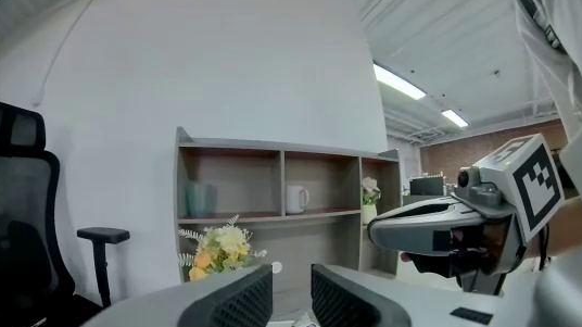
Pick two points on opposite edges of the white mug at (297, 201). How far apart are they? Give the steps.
Physical size: about 9.3 cm
Endpoints: (297, 185), (297, 213)
Apparent size = 213 - 185 = 28 px
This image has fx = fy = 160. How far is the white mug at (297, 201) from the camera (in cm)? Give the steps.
Distance = focal length * physical size / apparent size = 160 * 9.3 / 28 = 53.1 cm
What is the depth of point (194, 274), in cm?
27.5
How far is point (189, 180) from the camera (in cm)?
51.5
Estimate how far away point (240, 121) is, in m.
0.585
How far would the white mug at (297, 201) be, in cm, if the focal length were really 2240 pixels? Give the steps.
Distance = focal length * physical size / apparent size = 2240 * 9.3 / 28 = 744.0 cm
